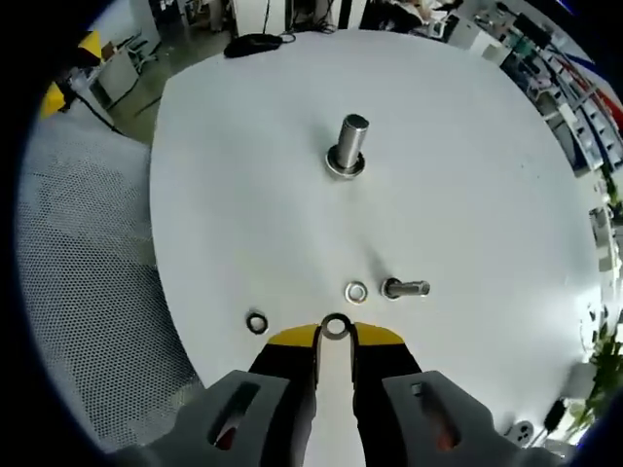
the depth at the spot at 406,233 (cm)? Answer in JSON.

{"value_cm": 18.1}

Can you tell how far the spot at 180,177 is from the camera (cm)? Answer in JSON.

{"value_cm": 17.5}

Looking at this photo, what's the depth of the spot at 358,227 (cm)? Answer in JSON.

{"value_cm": 17.8}

